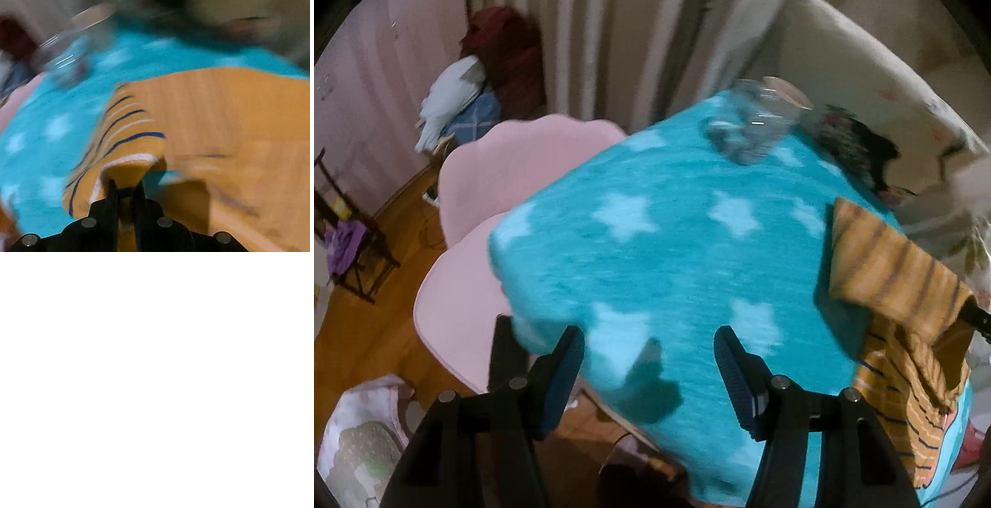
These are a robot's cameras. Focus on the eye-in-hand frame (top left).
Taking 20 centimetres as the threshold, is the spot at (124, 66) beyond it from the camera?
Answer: Yep
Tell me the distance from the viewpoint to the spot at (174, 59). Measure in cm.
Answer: 30.1 centimetres or so.
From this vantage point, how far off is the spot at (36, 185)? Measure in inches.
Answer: It's roughly 10.0 inches from the lens.
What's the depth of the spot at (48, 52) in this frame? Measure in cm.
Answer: I'd say 29.5 centimetres.
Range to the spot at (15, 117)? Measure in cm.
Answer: It's 33.5 centimetres away.
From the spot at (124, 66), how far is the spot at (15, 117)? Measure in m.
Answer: 0.261 metres or so.
